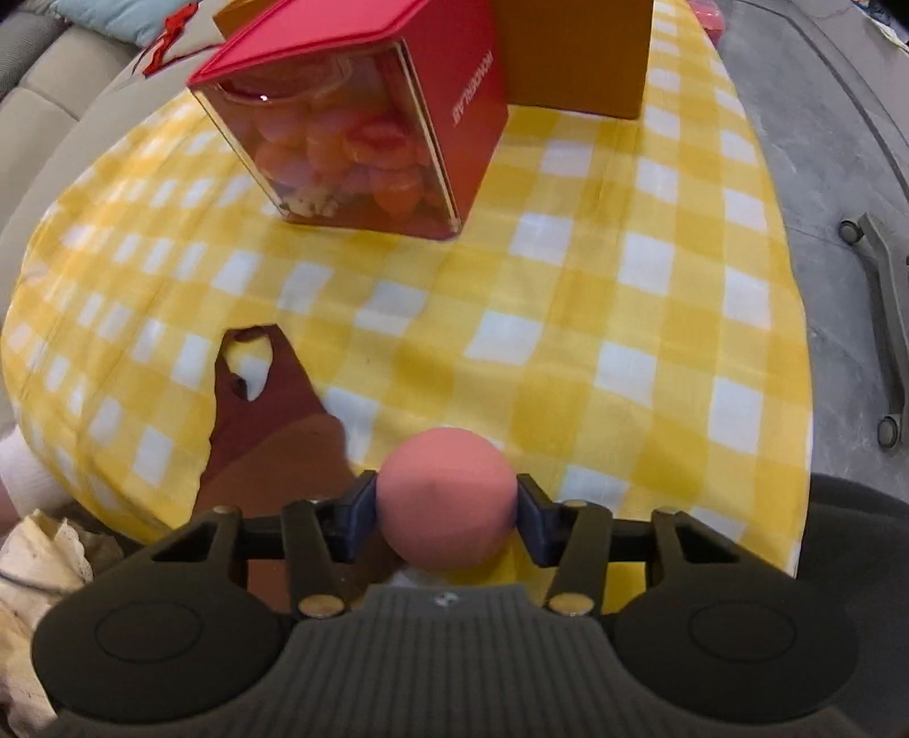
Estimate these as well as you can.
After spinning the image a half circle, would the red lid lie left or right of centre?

Right

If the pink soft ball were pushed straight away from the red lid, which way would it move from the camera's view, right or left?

Right

